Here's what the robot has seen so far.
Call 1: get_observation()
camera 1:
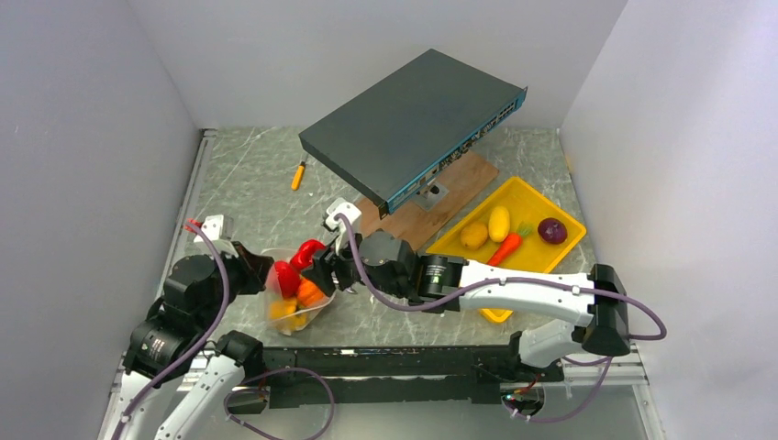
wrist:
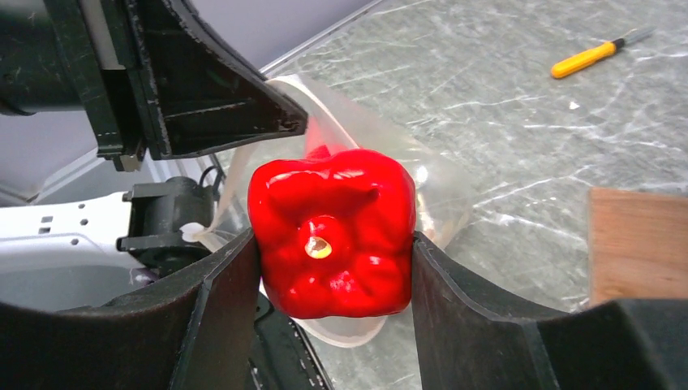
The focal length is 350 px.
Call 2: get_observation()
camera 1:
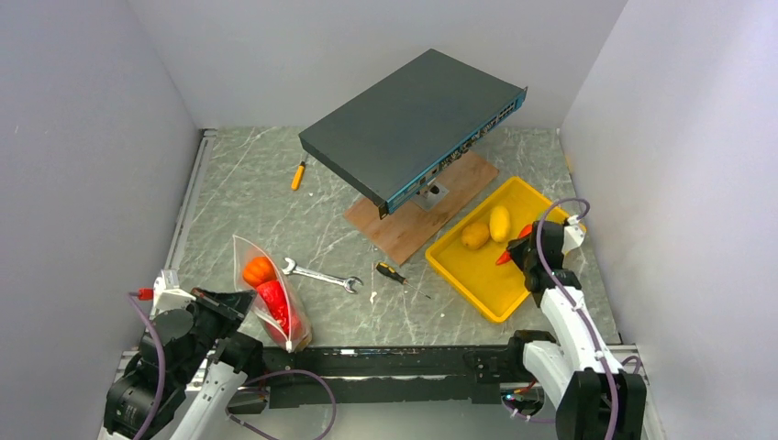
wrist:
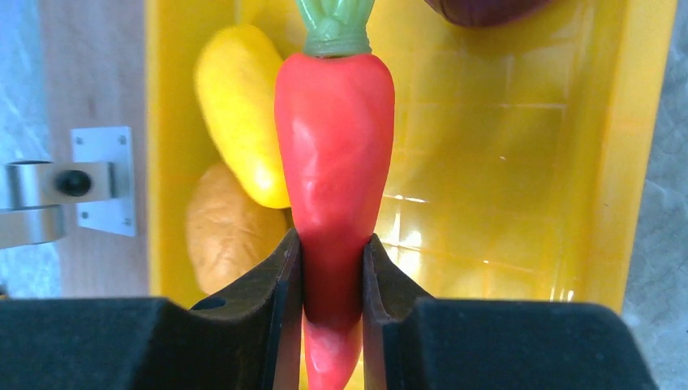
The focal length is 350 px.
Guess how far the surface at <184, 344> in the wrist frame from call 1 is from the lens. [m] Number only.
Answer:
0.076
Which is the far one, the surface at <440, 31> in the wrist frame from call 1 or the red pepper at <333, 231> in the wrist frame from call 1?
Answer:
surface at <440, 31> in the wrist frame from call 1
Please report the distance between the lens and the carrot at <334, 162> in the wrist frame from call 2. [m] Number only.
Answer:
0.108
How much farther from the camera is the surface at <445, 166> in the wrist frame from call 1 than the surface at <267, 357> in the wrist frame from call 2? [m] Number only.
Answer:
0.368
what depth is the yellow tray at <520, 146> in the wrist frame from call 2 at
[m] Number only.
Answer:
0.173
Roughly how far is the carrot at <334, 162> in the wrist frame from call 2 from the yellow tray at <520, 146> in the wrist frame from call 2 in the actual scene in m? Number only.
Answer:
0.111
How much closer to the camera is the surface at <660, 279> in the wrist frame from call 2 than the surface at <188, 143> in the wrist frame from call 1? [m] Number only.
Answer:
0.037
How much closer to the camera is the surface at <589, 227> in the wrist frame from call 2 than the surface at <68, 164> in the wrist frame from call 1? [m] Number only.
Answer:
0.446
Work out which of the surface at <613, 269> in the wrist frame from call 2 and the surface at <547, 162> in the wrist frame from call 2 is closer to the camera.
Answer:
surface at <613, 269> in the wrist frame from call 2
